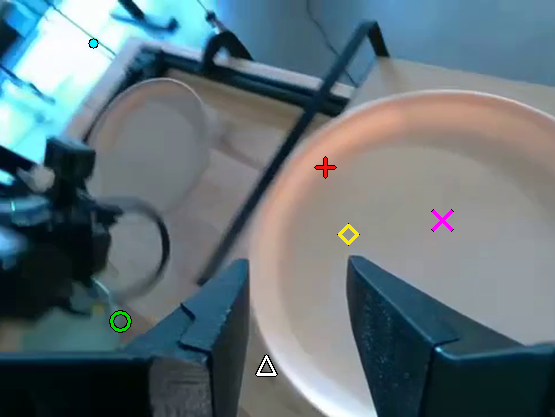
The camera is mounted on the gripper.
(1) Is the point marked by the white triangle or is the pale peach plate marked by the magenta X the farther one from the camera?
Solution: the point marked by the white triangle
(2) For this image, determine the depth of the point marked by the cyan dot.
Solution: ~2735 mm
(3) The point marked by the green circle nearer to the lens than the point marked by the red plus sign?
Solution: no
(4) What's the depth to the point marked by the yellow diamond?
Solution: ~231 mm
